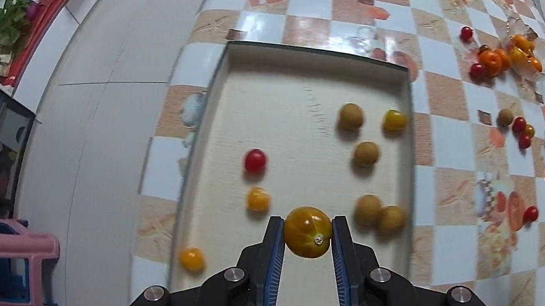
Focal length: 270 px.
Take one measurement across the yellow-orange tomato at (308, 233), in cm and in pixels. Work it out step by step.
Real span: about 2.4 cm
Edges: (308, 206), (308, 258)
Span in the image = 258 - 206 = 52 px
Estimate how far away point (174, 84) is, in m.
0.282
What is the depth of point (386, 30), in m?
0.338
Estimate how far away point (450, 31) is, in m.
0.353
